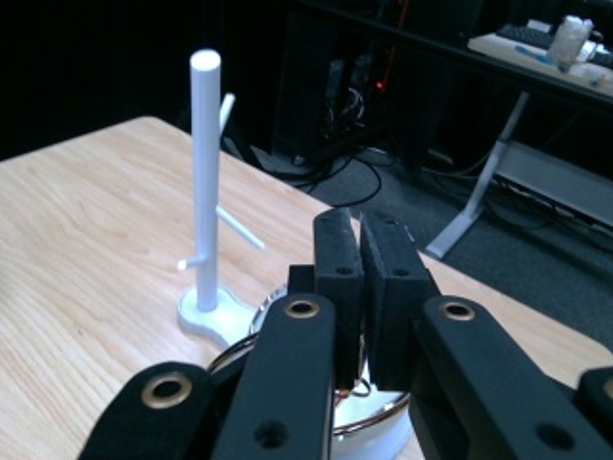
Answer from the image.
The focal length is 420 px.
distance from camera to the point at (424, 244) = 160 centimeters
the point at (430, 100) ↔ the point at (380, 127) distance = 41 centimeters
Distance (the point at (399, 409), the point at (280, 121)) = 166 centimeters
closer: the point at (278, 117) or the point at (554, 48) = The point at (554, 48)
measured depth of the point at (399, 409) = 28 centimeters
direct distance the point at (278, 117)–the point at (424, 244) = 82 centimeters
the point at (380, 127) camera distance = 208 centimeters
